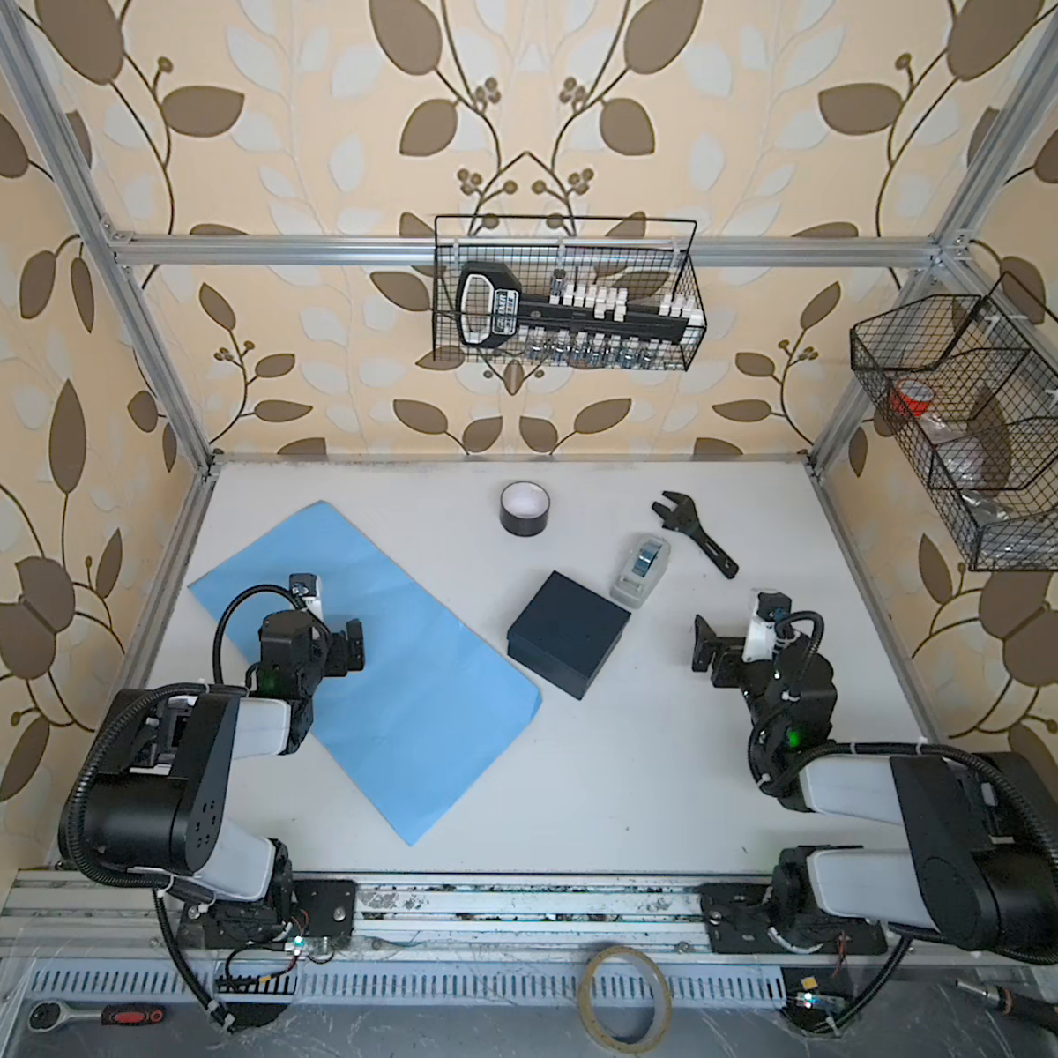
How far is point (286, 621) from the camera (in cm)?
76.0
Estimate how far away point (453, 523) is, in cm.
113.5
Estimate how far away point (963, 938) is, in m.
0.437
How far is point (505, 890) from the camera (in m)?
0.782
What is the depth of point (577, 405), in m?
1.169
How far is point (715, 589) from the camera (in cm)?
104.8
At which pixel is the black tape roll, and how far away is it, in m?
(524, 504), 1.145 m
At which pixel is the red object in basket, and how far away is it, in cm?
(907, 400), 81.5 cm
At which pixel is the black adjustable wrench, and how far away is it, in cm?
(683, 517), 112.7 cm
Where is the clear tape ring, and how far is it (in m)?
(656, 975), 0.680 m
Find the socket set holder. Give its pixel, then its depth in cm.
(577, 324), 85.8 cm
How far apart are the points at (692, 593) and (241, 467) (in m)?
0.842
